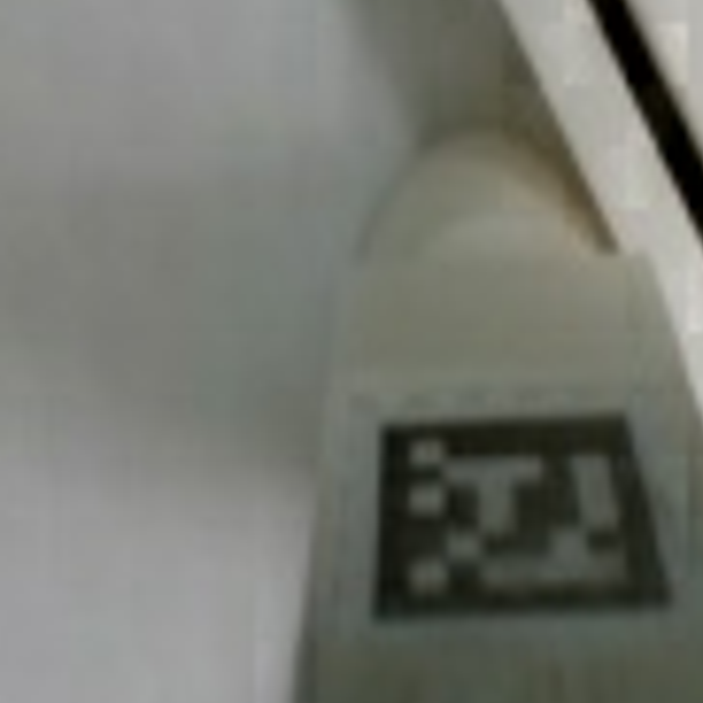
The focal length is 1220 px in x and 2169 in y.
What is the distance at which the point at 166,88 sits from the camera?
5.76 inches

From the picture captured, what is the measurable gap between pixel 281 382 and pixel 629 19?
0.166ft

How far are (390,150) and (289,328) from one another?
1.8cm

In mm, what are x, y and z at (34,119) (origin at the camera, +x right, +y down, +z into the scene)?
(-37, -15, 147)

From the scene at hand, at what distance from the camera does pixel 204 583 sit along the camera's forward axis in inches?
6.12

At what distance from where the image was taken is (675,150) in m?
0.13

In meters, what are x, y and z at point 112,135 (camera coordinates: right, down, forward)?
(-0.028, -0.014, 0.147)

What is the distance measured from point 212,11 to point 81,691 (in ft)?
0.17

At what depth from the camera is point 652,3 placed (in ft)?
0.38

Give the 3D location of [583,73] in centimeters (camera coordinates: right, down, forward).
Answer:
(2.3, -1.5, 11.9)

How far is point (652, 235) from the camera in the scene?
0.399 ft

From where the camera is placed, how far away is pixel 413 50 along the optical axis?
144 millimetres

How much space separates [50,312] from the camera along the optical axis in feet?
0.50

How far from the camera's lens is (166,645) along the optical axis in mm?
157

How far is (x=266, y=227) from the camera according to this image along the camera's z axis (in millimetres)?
148
